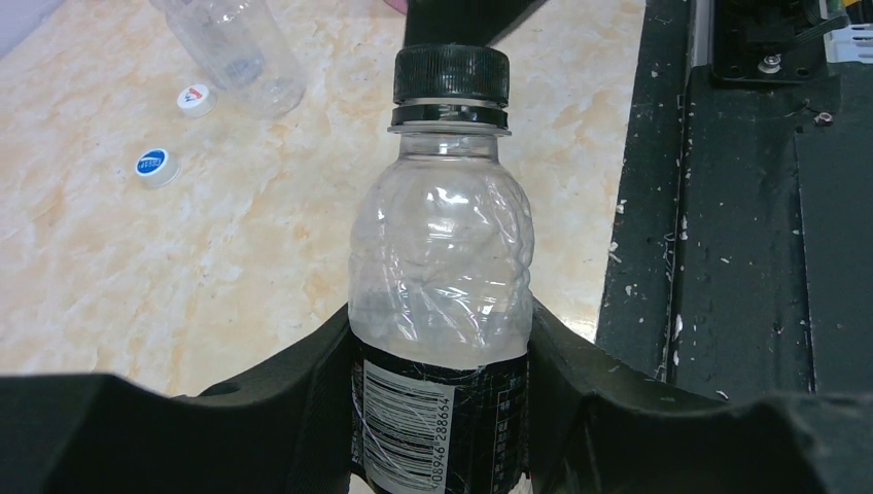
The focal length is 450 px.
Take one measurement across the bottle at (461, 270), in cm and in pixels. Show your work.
Actual size ≈ 4.4 cm
Edge pixels: (349, 267), (528, 272)
Apparent size = √((528 − 349)² + (272 − 267)²) = 179 px
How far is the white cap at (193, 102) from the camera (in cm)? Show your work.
Actual size ≈ 3.1 cm
Edge pixels: (184, 112), (208, 88)
Apparent size = √((208 − 184)² + (112 − 88)²) = 34 px
Depth = focal length × actual size ÷ apparent size = 450 × 3.1 ÷ 34 = 41.0 cm
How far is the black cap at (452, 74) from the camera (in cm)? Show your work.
Actual size ≈ 2.8 cm
Edge pixels: (394, 73), (509, 76)
Apparent size = √((509 − 394)² + (76 − 73)²) = 115 px
Depth = focal length × actual size ÷ apparent size = 450 × 2.8 ÷ 115 = 11.0 cm
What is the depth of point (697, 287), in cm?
24.9
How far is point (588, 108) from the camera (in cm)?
33.0
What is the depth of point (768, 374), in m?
0.221
